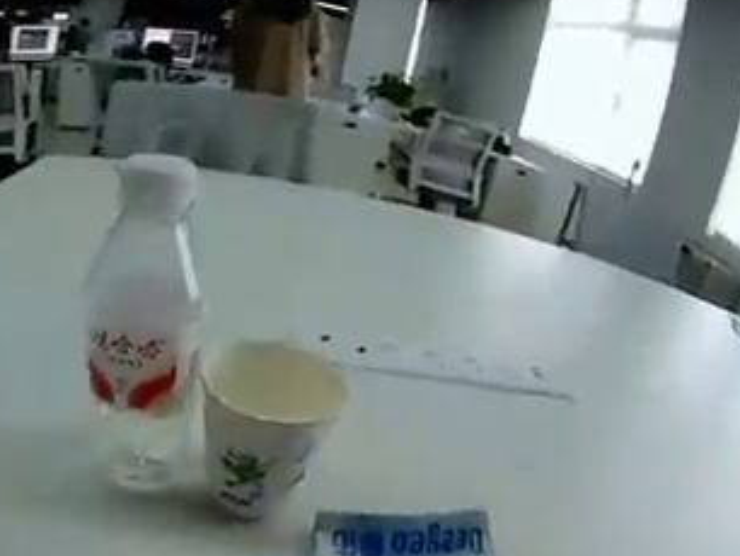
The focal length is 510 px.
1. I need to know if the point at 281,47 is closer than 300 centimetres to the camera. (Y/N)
Y
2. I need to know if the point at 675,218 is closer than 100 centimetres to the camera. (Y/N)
N
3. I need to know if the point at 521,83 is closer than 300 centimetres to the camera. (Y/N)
N
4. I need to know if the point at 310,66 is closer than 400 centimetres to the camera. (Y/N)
Y
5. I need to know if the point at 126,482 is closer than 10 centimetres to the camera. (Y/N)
N
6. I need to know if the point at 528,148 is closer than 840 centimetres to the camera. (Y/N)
Y
